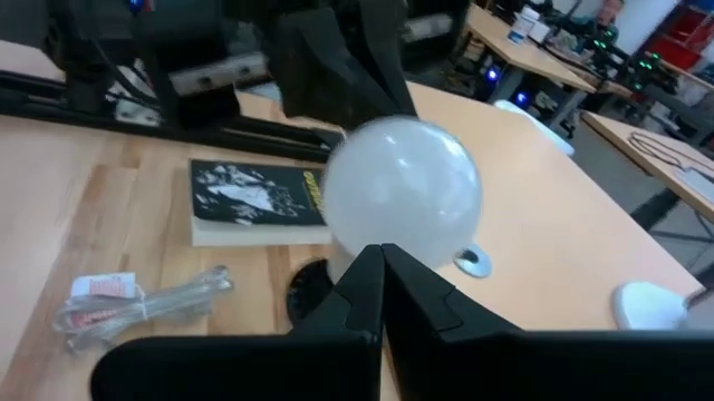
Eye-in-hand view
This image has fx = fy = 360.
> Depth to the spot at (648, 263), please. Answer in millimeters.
776 millimeters
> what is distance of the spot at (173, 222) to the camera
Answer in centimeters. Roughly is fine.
42 centimeters
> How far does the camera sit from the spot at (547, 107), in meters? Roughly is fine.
3.22 meters
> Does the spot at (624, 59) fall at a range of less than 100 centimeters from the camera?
no
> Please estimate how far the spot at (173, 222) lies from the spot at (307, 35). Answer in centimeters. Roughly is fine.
34 centimeters
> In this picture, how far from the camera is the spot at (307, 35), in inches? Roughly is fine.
6 inches
